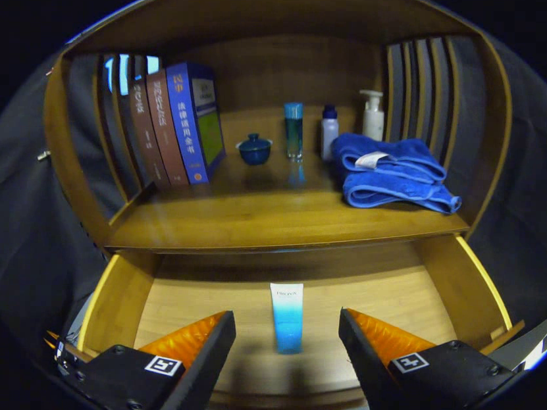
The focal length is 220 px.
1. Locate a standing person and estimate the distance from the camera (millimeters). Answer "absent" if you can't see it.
absent
2. Camera distance of pixel column 136, row 204? No need to be exact. Answer in a sentence.
From the lens, pixel column 136, row 204 is about 340 millimetres away.
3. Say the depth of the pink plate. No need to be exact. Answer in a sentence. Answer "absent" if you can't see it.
absent
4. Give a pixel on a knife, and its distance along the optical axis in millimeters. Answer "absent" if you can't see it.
absent
